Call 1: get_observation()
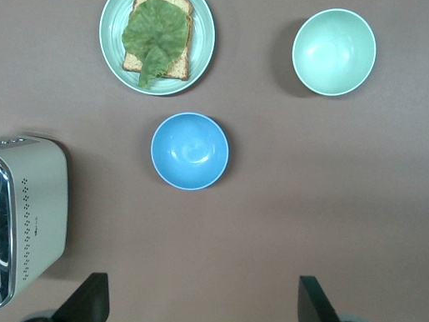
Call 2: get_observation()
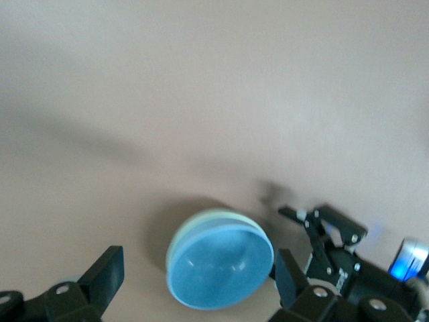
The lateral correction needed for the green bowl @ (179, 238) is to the left.
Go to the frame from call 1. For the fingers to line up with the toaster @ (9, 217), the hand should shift 298 millimetres to the left.
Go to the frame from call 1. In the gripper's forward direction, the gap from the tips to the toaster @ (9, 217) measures 292 millimetres.
